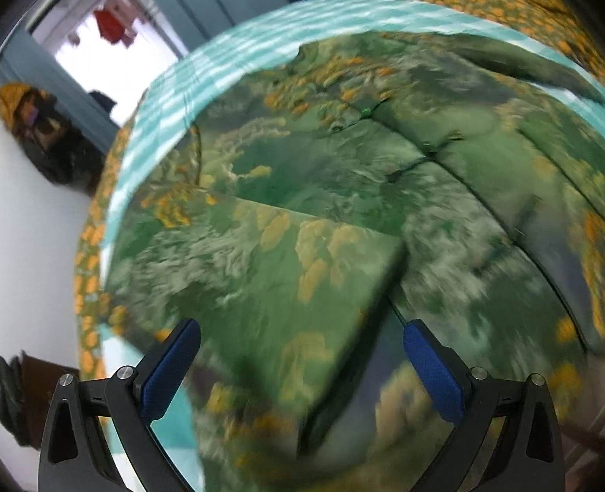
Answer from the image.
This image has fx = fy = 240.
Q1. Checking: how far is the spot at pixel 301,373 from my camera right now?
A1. 118 millimetres

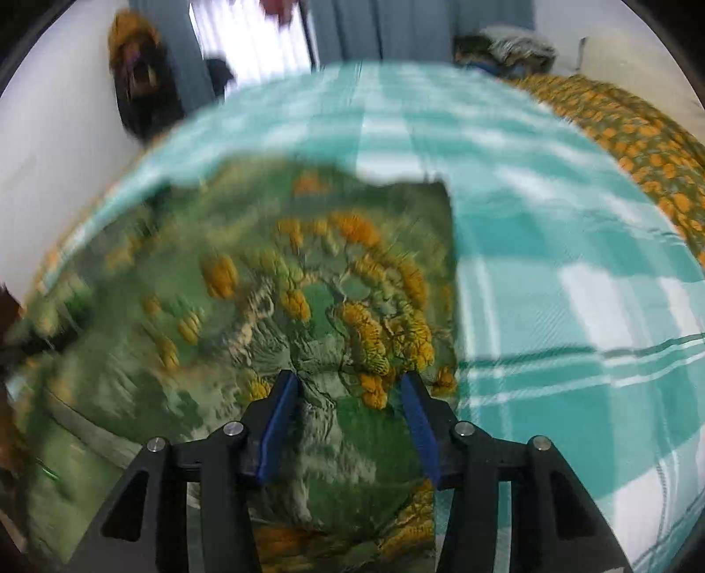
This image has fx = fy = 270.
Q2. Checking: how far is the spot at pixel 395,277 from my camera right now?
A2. 119 millimetres

